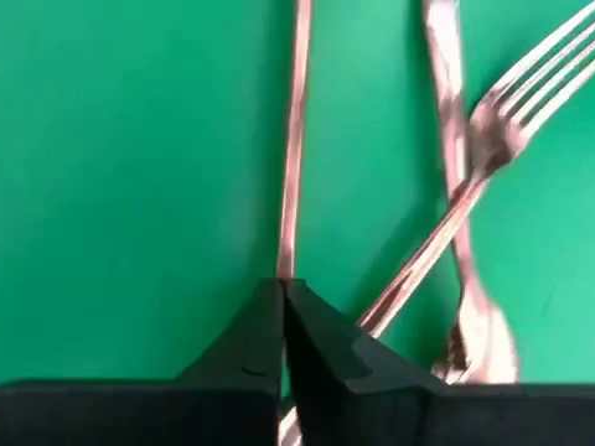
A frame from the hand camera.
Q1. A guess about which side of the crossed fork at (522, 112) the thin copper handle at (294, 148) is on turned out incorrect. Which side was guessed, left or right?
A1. Right.

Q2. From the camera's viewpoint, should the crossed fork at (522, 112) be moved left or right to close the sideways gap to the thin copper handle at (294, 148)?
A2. Left.

